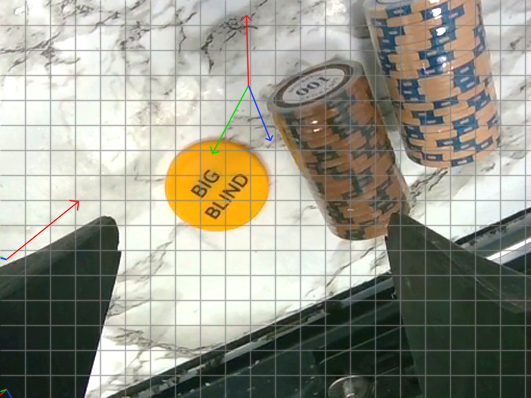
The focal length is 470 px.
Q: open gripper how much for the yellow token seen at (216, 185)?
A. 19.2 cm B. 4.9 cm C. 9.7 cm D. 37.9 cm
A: B
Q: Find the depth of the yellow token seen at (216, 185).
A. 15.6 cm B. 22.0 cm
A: B
